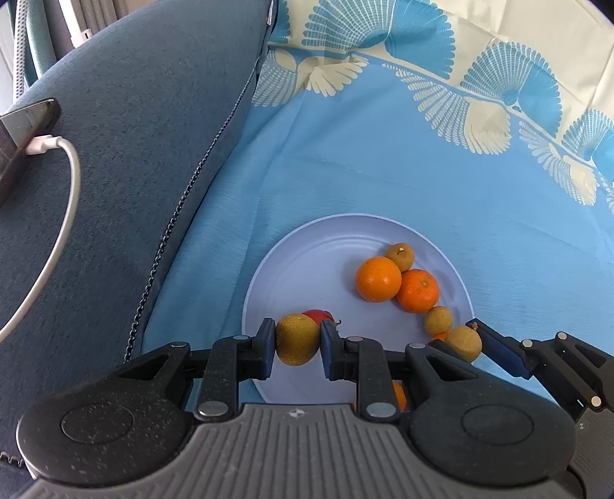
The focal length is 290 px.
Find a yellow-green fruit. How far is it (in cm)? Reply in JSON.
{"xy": [297, 339], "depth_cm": 12.7}
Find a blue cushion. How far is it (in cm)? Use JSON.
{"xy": [134, 153], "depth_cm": 15.5}
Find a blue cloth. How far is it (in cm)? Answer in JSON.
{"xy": [383, 172], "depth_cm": 29.6}
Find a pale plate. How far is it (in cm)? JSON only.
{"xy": [264, 276], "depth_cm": 21.5}
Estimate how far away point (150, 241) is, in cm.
18.8
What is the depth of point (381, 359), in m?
0.086
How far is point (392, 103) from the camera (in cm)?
32.7
